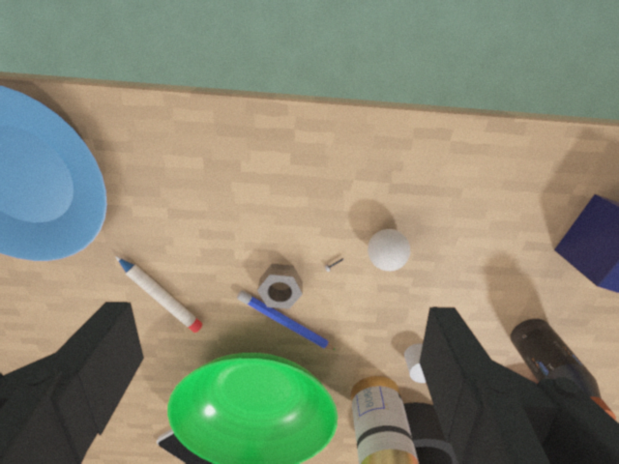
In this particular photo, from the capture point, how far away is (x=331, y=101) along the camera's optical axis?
0.989ft

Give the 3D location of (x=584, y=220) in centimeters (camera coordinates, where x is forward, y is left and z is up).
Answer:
(33.7, -25.0, 1.0)

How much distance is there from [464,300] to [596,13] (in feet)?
2.649

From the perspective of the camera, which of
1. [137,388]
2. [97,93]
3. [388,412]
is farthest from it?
[137,388]

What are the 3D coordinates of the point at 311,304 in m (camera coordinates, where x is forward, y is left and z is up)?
(0.392, -0.003, -0.076)

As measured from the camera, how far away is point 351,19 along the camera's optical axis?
2.612ft

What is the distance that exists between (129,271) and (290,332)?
177 millimetres

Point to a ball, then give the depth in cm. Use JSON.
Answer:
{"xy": [389, 249], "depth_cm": 32.2}

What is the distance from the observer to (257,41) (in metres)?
0.815

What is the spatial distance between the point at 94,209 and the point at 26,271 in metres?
0.121

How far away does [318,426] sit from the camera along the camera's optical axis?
1.440ft

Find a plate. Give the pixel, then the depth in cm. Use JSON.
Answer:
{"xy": [45, 183], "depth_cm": 32.7}

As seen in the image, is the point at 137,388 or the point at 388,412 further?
the point at 137,388

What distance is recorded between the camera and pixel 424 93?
86.4cm

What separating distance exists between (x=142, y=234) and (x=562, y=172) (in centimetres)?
38.7

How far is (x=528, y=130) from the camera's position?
1.017 ft

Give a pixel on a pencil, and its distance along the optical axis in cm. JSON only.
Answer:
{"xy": [283, 320], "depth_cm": 39.0}

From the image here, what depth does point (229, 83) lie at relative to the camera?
33.63 inches

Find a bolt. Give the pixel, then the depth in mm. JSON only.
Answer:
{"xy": [332, 265], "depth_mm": 365}

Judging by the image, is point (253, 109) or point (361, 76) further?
point (361, 76)

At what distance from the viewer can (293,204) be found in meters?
0.340

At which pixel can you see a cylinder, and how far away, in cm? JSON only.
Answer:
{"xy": [413, 362], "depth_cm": 40.0}

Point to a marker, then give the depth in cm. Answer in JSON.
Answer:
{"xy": [161, 295], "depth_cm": 37.3}
